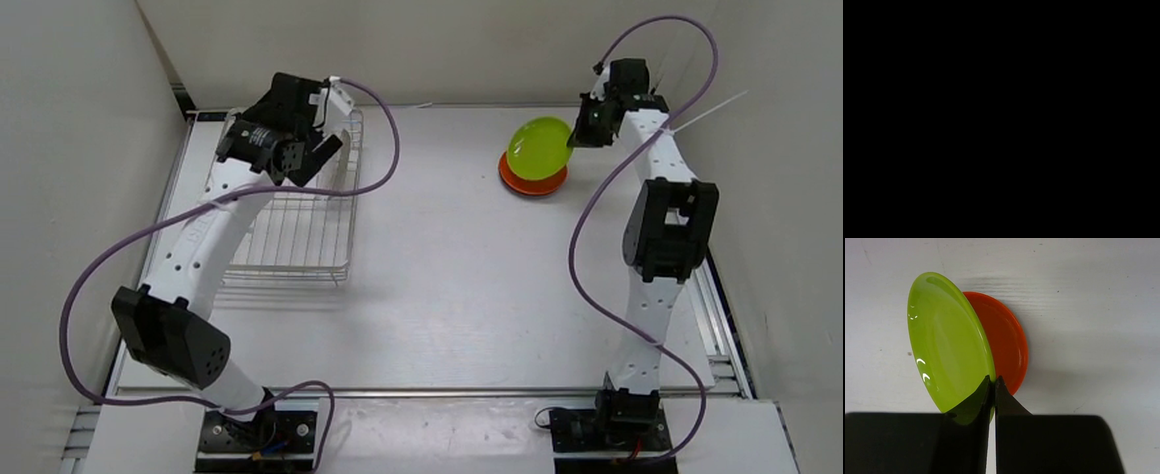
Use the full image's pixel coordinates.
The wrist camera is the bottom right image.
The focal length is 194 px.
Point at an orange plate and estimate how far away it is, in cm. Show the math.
Pixel: (1007, 348)
Edges: (986, 295), (1021, 383)
Span in the image = √((1021 - 986)² + (383 - 295)²) = 95 px
Actual span ≈ 11.1 cm
Depth = focal length × actual span / span in the image = 194 × 11.1 / 95 = 22.7 cm
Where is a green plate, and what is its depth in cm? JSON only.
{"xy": [945, 341], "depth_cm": 20.1}
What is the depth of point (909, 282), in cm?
27.1
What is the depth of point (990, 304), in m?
0.227
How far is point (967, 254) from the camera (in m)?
0.241
